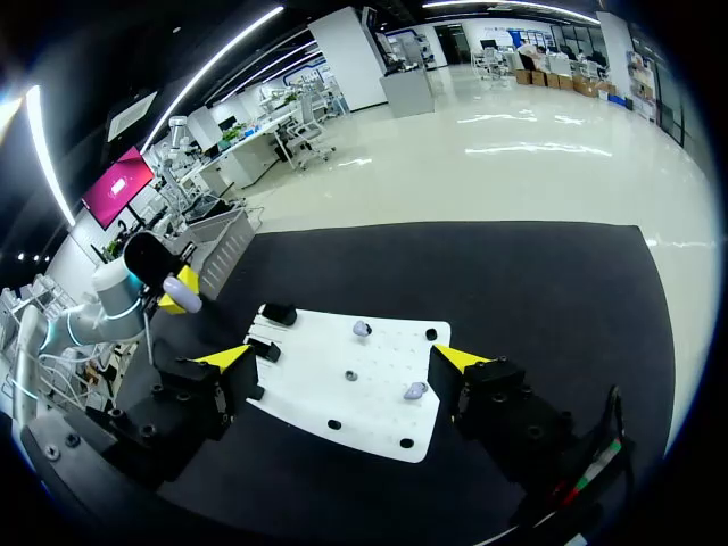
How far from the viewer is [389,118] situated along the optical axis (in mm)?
3472

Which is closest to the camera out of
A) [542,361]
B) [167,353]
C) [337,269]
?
[542,361]

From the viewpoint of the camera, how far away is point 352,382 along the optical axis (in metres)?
0.249

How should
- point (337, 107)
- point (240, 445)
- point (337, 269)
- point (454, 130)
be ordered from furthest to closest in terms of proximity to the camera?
point (337, 107)
point (454, 130)
point (337, 269)
point (240, 445)

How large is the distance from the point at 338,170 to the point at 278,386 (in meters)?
2.684

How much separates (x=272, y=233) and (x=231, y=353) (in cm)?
49.3

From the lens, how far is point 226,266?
503mm

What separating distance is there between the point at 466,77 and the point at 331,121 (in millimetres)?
3766

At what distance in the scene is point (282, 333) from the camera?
0.331 m

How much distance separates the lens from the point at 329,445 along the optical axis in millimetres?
208

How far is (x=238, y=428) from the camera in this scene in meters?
0.251

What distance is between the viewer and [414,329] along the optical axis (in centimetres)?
26.4

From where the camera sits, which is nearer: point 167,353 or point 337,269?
point 337,269

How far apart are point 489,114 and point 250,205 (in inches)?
140.60

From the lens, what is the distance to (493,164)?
5.498 ft

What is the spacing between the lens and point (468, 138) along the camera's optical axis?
213.1 cm

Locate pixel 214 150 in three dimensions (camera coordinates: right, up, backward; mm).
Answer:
(-2452, 2080, -3485)

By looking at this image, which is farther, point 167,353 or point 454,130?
point 454,130

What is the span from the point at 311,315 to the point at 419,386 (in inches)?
7.17

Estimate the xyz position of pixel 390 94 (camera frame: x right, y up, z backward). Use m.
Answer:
(0.624, 2.643, -3.003)

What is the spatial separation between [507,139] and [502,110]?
3.835 ft

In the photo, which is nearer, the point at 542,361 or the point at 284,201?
the point at 542,361

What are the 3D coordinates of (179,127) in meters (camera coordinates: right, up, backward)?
(-1.975, 1.594, -1.907)
